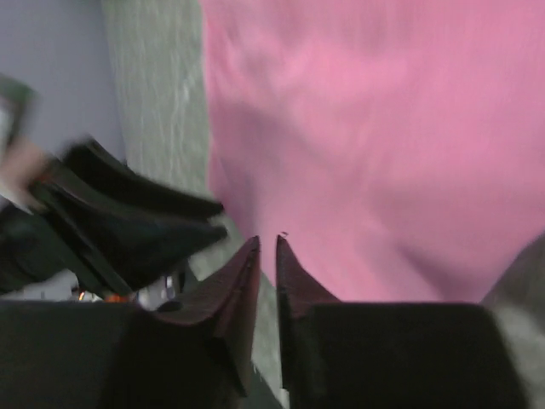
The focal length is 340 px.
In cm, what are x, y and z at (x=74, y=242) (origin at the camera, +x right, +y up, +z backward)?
(-13.4, -2.6, -21.7)

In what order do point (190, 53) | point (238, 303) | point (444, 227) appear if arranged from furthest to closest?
point (190, 53)
point (444, 227)
point (238, 303)

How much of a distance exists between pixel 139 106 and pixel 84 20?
9.47 inches

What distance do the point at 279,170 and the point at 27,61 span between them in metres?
0.641

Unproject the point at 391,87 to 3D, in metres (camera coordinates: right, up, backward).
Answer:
(0.047, 0.049, -0.140)

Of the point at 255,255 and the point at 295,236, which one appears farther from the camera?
the point at 295,236

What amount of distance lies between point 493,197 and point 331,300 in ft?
0.257

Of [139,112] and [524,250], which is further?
[139,112]

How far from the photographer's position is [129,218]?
221mm

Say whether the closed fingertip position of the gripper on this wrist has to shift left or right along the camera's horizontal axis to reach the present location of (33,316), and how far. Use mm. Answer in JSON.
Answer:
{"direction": "left", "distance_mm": 19}

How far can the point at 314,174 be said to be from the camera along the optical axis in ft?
0.657

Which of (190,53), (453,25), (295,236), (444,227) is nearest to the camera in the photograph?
(453,25)

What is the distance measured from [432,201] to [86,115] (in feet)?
2.465

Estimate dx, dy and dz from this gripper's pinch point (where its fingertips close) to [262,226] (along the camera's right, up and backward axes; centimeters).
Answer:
(-0.8, 0.0, -12.2)

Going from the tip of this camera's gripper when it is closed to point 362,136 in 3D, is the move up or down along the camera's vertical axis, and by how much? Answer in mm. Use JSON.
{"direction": "up", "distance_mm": 50}

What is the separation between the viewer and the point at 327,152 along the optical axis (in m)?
0.186

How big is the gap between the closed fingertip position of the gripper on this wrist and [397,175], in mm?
66

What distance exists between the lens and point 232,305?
0.077 meters

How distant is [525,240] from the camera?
0.379 feet

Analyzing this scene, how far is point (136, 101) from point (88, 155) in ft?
1.170

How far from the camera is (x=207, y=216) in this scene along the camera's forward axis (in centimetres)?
28.0

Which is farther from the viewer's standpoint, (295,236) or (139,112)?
(139,112)

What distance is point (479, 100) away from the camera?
11.3 centimetres

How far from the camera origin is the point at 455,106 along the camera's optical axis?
12.0 cm

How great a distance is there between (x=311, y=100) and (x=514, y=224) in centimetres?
11.6

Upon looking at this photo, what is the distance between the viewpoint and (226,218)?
338 millimetres

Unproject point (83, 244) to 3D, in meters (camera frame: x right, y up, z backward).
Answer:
(-0.128, -0.027, -0.218)
